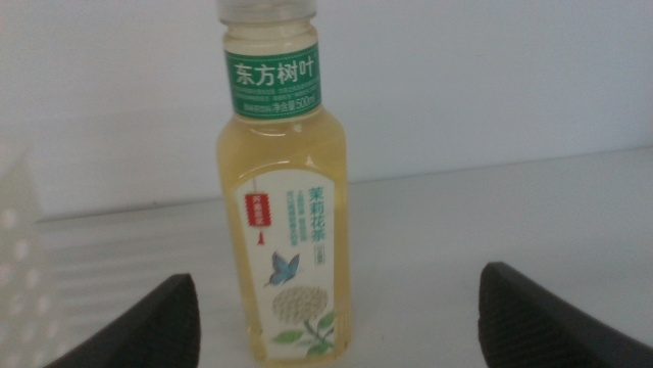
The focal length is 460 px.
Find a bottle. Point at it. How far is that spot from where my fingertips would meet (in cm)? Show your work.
Where the fingertips would meet: pixel (342, 304), depth ≈ 11.9 cm
Bottle: pixel (282, 156), depth ≈ 19.7 cm
Forward = object depth - fingertip depth = 19.7 - 11.9 = 7.8 cm
Right of the fingertips ≈ -2.3 cm
Down from the fingertips ≈ -4.3 cm
Straight-line distance = sqrt(forward^2 + right^2 + down^2) = sqrt(7.8^2 + (-2.3)^2 + (-4.3)^2) = 9.2 cm
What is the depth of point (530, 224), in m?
0.38
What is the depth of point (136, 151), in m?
0.38
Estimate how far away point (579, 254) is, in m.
0.34
